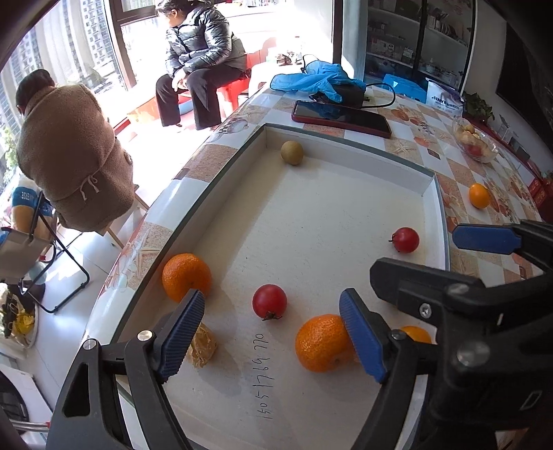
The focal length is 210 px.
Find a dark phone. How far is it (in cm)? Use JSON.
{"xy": [337, 116], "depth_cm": 28.4}
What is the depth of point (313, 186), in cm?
20.9
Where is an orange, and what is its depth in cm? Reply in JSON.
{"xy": [323, 342], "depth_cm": 10.1}
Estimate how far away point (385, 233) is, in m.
0.177
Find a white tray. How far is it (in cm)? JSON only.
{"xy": [308, 228], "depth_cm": 18.2}
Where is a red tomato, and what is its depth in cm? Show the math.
Location: (269, 302)
Opposite edges: (267, 284), (271, 319)
Size in pixels = sqrt((271 - 267)**2 + (319 - 284)**2) = 35 px
True size ~ 2.3 cm
Distance = focal length * true size / size in pixels = 210 * 2.3 / 35 = 13.8 cm
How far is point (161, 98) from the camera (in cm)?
104.1
